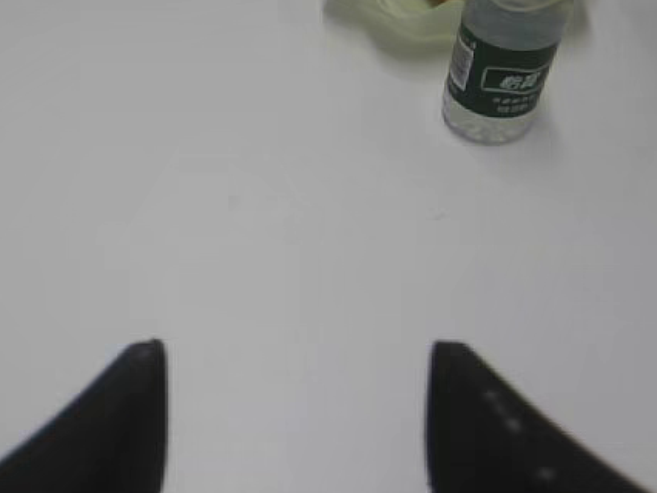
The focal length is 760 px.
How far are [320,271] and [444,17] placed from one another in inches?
8.08

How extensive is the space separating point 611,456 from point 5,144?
0.378 metres

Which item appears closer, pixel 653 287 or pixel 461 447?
pixel 461 447

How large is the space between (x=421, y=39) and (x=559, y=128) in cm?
11.1

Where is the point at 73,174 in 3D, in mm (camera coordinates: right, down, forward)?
(-154, -43, 449)

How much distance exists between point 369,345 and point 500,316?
0.234ft

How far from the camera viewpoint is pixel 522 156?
1.568 ft

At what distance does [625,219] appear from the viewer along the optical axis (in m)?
0.450

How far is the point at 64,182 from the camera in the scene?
444 millimetres

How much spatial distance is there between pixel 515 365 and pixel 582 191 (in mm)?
132

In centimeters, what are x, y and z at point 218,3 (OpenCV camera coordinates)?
(-8.4, -18.5, 56.4)

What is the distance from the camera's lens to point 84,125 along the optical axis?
18.72 inches

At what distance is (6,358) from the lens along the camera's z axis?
0.372m

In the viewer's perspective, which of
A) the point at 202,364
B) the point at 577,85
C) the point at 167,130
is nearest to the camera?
the point at 202,364

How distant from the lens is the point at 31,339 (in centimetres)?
37.9

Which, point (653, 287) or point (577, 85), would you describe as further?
point (577, 85)

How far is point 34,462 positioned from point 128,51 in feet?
1.583

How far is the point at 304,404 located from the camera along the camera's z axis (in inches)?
14.46

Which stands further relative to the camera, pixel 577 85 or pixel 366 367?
pixel 577 85

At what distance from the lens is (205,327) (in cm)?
39.0

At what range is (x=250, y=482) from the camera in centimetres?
34.3

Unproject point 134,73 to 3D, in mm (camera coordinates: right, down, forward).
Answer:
(-133, -120, 509)

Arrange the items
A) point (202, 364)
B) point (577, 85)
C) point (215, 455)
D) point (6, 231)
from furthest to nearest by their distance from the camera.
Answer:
point (577, 85)
point (6, 231)
point (202, 364)
point (215, 455)
